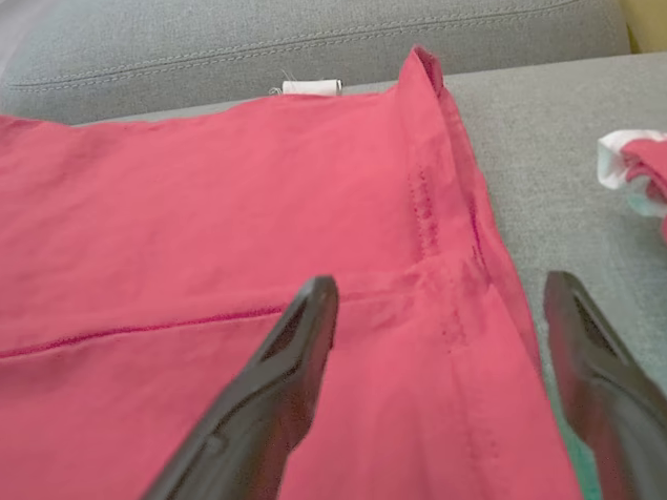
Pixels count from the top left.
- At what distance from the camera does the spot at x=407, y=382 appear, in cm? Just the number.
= 11.7
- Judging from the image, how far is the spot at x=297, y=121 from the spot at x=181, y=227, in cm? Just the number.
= 7.6
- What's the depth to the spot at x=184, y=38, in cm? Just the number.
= 42.7
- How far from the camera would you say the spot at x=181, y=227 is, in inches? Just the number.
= 7.3
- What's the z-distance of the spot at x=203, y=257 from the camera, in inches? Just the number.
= 6.7
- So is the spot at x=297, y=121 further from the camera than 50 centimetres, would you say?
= No.
